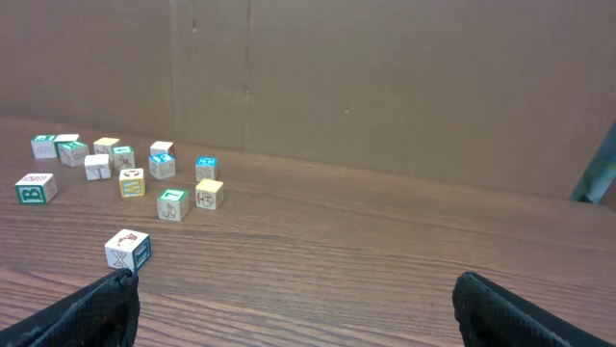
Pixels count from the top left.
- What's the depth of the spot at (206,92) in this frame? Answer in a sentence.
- The spot at (206,92) sits about 60.8cm away.
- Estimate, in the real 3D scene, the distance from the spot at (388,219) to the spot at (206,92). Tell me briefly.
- Roughly 41.4cm.
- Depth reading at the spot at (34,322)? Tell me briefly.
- Roughly 6.3cm.
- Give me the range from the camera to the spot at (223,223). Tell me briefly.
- About 42.2cm.
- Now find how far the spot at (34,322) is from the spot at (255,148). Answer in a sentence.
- I'd say 59.1cm.
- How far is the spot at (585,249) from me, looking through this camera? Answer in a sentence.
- I'd estimate 47.0cm.
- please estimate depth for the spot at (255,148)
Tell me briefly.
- Somewhere near 64.6cm.
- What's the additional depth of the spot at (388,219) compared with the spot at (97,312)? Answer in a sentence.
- Depth difference is 40.3cm.
